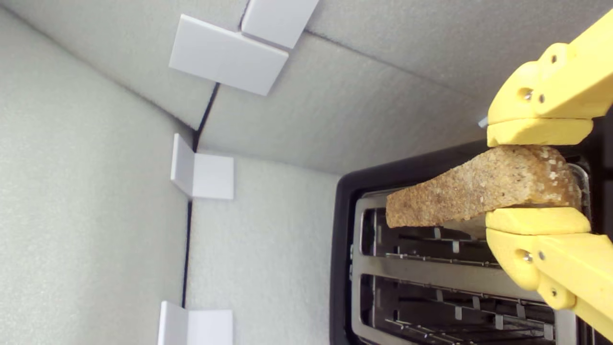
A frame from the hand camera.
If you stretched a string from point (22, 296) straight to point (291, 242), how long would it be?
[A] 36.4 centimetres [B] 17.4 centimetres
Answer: A
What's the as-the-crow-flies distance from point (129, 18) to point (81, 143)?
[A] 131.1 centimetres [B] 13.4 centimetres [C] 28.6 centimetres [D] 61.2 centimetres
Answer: B
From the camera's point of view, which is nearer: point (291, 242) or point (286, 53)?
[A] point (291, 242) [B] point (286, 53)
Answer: B
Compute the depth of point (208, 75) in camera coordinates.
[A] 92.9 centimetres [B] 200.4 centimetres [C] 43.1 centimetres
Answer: C
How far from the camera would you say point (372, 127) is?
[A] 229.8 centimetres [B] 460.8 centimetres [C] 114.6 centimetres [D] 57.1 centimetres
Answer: D
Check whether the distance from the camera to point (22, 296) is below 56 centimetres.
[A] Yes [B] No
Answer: A
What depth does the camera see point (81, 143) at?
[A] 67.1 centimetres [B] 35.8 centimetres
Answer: B
